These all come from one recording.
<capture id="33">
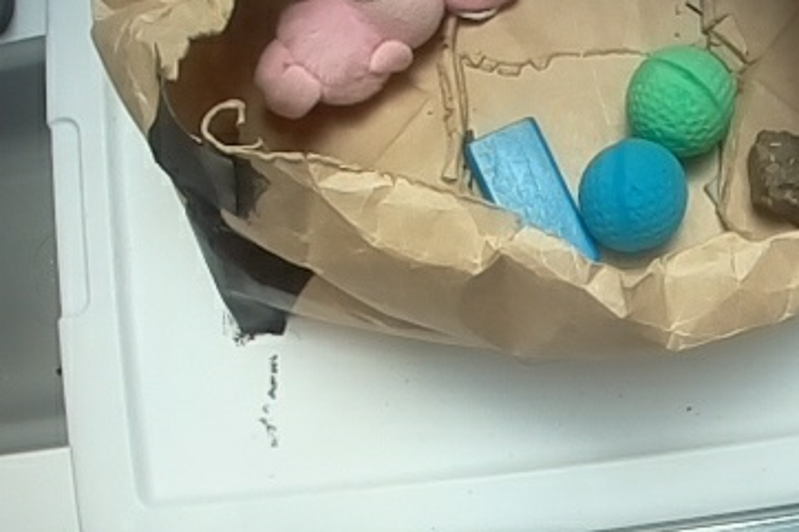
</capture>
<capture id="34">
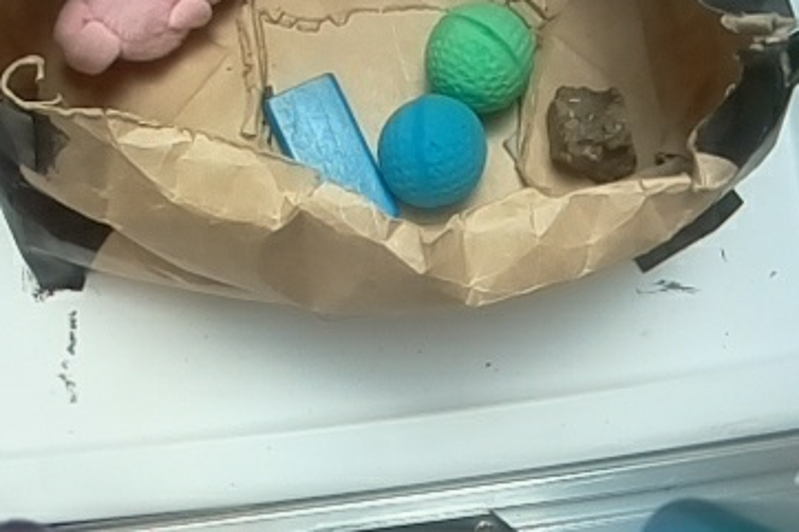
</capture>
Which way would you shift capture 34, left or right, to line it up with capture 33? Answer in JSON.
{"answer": "right"}

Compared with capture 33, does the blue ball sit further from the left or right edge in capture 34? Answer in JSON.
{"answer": "right"}

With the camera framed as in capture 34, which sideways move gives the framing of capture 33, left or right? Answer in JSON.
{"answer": "left"}

